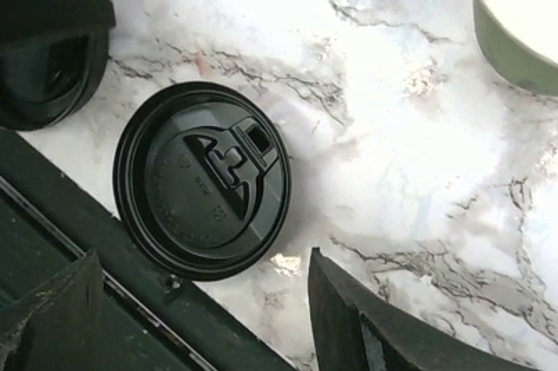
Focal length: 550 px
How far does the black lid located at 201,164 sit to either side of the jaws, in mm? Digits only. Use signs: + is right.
-5
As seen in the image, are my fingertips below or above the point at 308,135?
below
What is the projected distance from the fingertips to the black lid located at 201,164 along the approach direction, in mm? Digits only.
103
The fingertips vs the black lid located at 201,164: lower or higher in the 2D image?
lower
